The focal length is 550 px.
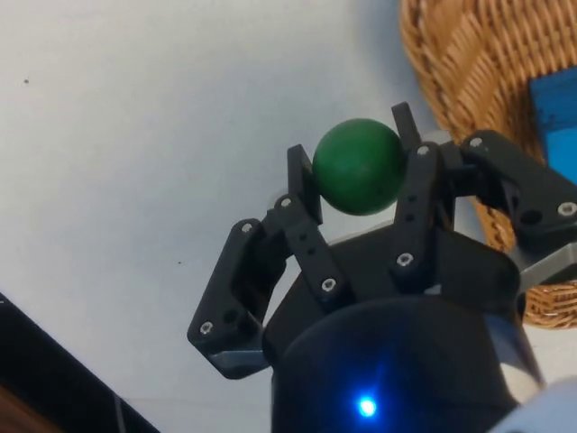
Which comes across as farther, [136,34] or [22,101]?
[22,101]

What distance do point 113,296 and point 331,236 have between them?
21.6 centimetres

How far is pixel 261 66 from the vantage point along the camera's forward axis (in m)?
0.333

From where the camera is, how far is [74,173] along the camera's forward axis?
0.403m

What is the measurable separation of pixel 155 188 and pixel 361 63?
7.00 inches

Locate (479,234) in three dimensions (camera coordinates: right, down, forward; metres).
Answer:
(0.145, 0.006, 0.423)

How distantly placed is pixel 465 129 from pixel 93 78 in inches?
8.90

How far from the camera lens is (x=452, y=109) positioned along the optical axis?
0.277 metres

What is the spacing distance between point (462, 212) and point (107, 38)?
269mm

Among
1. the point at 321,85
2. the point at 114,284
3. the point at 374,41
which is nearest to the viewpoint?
the point at 374,41

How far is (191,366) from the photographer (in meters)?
0.591

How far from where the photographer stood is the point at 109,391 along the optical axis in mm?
640

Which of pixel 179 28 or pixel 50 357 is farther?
pixel 50 357

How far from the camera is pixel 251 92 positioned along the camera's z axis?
346mm

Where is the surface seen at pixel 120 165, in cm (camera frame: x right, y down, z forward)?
(-12.2, -4.3, 39.5)

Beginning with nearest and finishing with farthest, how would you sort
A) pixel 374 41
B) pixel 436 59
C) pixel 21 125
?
pixel 436 59, pixel 374 41, pixel 21 125

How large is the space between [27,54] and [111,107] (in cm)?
5.6

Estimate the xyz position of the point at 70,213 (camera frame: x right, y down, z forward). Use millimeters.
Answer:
(-172, -10, 432)

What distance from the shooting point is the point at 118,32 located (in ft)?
1.060

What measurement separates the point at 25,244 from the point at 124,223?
9.4 cm

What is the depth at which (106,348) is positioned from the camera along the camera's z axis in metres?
0.573

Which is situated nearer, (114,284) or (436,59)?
(436,59)

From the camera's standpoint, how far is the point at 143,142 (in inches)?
14.91
